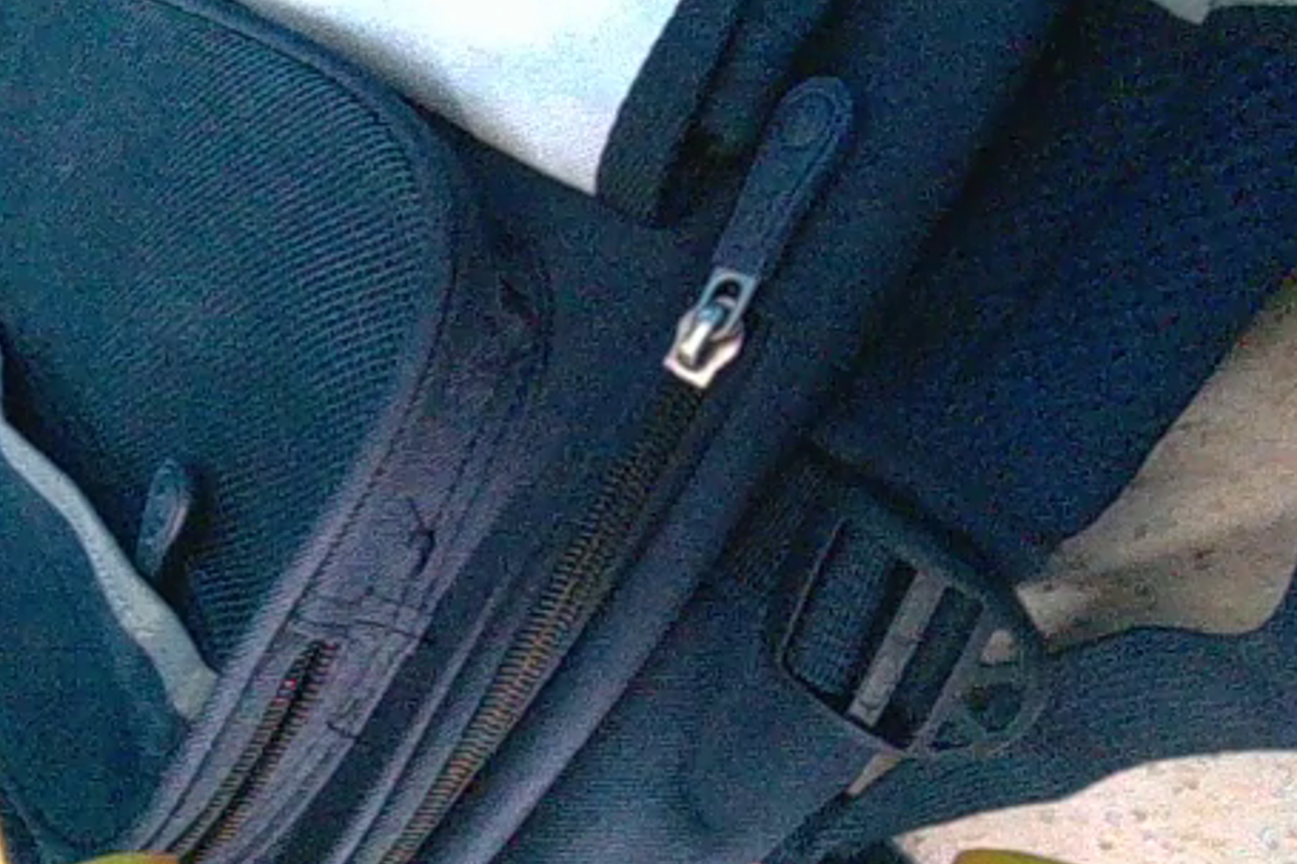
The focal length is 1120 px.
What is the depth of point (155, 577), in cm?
19.6
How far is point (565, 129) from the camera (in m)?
0.175
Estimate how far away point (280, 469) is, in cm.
18.0
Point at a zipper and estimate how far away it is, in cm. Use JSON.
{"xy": [805, 141], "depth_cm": 15.6}
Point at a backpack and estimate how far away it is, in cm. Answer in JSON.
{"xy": [562, 306], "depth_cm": 17.8}
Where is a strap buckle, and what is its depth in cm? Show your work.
Pixel: (905, 640)
Endpoints: (827, 511), (972, 756)
Span in the image = sqrt((972 - 827)^2 + (756 - 511)^2) = 285 px
True span: about 3.9 cm
Depth = focal length * true span / span in the image = 1120 * 3.9 / 285 = 15.3 cm
